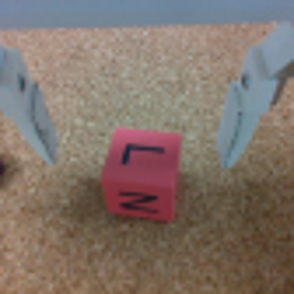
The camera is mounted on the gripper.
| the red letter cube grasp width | 1.4 inches |
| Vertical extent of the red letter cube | 1.4 inches |
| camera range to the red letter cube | 6.9 inches |
